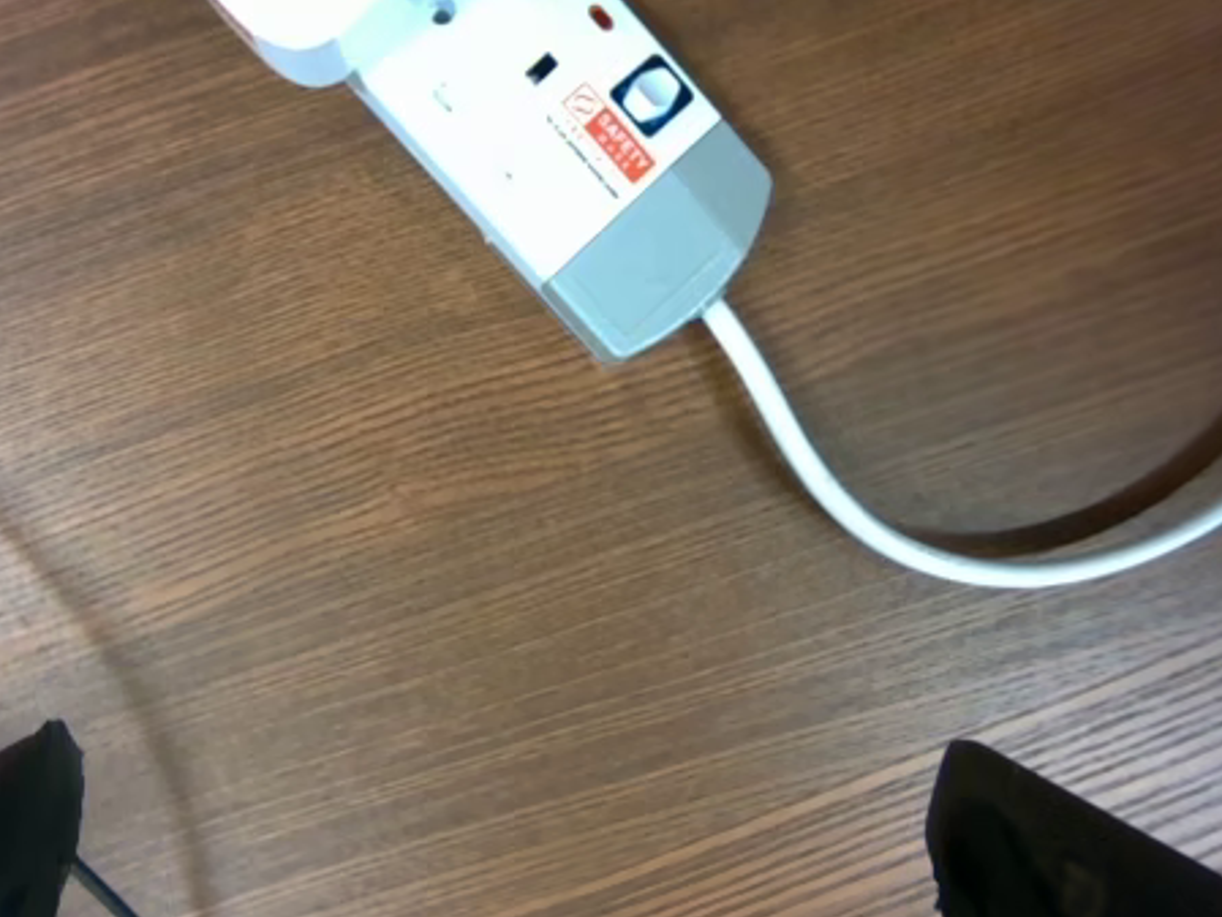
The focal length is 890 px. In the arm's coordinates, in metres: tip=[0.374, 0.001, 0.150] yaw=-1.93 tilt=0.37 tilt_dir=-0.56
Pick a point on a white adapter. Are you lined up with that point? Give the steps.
White adapter: at (553, 118)
Going straight down, the gripper lands at: (466, 544)
Gap right in the picture ≈ 0.020 m
Gap up in the picture ≈ 0.111 m
Picture right, in the arm's axes = (cos(yaw), sin(yaw)) = (cos(-1.93), sin(-1.93)) = (-0.352, -0.936)
Picture up, in the arm's axes = (-sin(yaw), cos(yaw)) = (0.936, -0.352)
Move = gap right × picture right + gap up × picture up = 0.020 × (-0.352, -0.936) + 0.111 × (0.936, -0.352) = (0.097, -0.058) m
Target = tip + move = (0.374, 0.001) + (0.097, -0.058) = (0.471, -0.057) m
Length of the move = √(0.097² + (-0.058)²) = 0.113 m
Lined up (within 0.02 m)? 0.113 ≥ 0.02, so no
